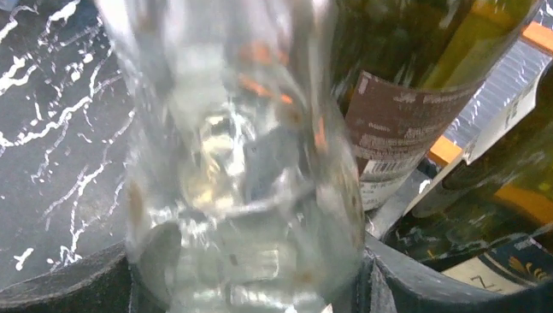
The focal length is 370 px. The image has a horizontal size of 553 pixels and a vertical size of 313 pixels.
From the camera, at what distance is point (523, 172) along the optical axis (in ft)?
0.411

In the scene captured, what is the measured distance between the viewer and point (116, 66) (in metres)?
0.339

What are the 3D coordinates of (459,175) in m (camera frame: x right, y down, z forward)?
(0.078, 0.008, 0.158)

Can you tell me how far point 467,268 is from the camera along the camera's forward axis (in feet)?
0.541

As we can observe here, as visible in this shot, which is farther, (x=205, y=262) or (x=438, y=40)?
(x=438, y=40)

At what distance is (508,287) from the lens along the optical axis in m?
0.151

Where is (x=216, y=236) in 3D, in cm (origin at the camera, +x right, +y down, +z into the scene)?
(-1.3, 1.8, 8.2)

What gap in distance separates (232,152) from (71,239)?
0.780 feet

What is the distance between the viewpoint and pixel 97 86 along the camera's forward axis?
328 mm

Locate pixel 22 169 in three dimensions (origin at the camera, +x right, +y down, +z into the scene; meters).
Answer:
(-0.201, 0.011, 0.288)

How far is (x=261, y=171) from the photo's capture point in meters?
0.081

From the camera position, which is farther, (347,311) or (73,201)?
(73,201)

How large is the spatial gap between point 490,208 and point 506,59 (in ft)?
0.899

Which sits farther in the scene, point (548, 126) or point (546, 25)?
point (546, 25)

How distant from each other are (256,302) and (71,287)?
0.041m

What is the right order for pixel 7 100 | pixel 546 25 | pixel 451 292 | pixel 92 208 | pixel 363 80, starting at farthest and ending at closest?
pixel 546 25, pixel 7 100, pixel 92 208, pixel 363 80, pixel 451 292

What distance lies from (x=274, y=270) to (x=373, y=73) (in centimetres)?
8.4

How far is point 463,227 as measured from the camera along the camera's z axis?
0.528 feet

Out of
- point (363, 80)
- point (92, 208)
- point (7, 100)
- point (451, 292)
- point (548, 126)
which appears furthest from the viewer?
point (7, 100)

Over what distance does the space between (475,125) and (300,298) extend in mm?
290

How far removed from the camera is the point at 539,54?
1.149ft

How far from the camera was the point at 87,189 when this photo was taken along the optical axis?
0.925ft
